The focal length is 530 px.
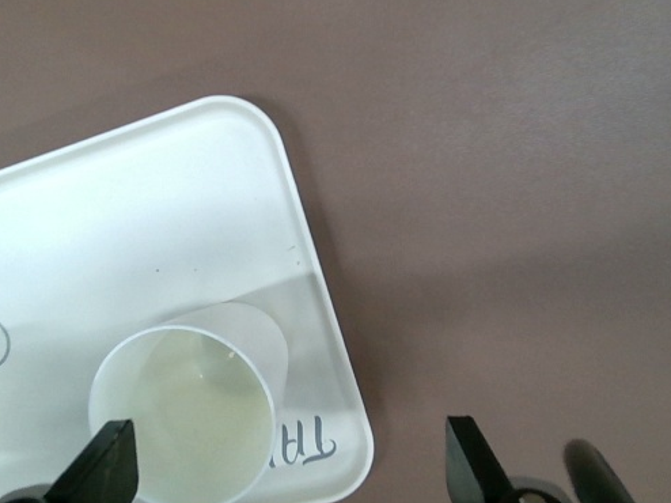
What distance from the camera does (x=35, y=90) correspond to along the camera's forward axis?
0.280 metres

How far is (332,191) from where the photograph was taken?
0.273 m

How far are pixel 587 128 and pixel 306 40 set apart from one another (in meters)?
0.146

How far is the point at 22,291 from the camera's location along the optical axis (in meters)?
0.294

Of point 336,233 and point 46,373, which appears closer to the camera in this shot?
point 336,233

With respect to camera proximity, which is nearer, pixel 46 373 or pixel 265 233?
pixel 265 233

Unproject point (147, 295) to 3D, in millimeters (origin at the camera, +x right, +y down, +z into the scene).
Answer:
(-103, 24, 287)

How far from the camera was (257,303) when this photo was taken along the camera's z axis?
28.1cm

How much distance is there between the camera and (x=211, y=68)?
0.270 metres

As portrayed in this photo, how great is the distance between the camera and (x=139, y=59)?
27.3cm

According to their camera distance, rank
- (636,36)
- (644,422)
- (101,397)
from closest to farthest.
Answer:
1. (101,397)
2. (636,36)
3. (644,422)

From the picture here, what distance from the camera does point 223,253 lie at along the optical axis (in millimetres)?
279

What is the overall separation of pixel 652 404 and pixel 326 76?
0.772 ft

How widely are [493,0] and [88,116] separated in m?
0.218

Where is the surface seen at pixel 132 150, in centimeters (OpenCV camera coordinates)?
(-10.8, -5.4, 27.6)

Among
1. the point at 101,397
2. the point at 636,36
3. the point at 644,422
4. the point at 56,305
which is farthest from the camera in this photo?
the point at 56,305

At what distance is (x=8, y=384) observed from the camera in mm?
303

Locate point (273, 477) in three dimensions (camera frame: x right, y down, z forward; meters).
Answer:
(-0.034, 0.124, 0.292)

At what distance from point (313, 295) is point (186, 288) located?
0.227 feet

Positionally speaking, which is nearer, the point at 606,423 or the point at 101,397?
the point at 101,397

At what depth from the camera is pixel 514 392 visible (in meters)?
0.277

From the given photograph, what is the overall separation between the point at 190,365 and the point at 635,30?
28.2 centimetres

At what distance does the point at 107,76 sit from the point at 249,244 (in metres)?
0.118
